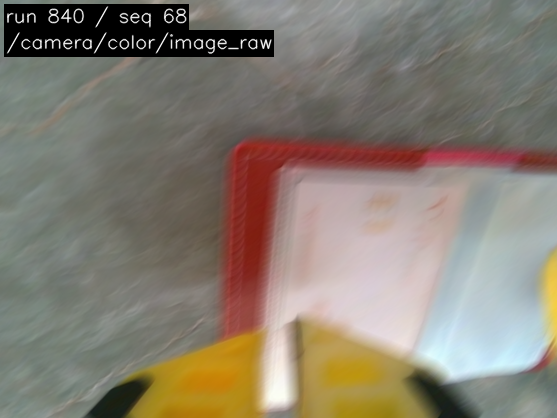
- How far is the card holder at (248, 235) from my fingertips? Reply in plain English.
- The gap from the gripper tips to the card holder at (248, 235) is around 0.031m.
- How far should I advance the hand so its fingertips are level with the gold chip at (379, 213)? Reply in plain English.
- Moving straight along its axis, the tool tip reaches the level of the gold chip at (379, 213) after 0.029m.
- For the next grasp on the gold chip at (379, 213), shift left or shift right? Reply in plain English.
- With the gripper as reference, the gold chip at (379, 213) sits to the right.
